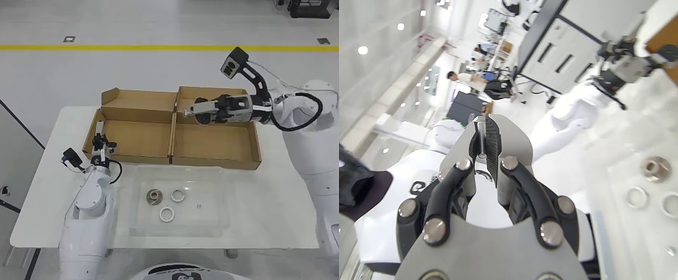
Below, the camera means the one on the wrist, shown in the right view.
### Please compare the short threaded bolt at (480, 141) and the surface at (541, 30) and say which is nearer to the camera.
The short threaded bolt at (480, 141)

### For this image, determine the depth of the surface at (381, 53).
3.67 m

### Which one's further back, the surface at (381, 172) or the surface at (505, 86)?
The surface at (505, 86)

### From where the camera stands, is the surface at (360, 76) or the surface at (393, 50) closer?
The surface at (360, 76)

### What's the camera depth reading for the surface at (478, 32)?
4.99 m

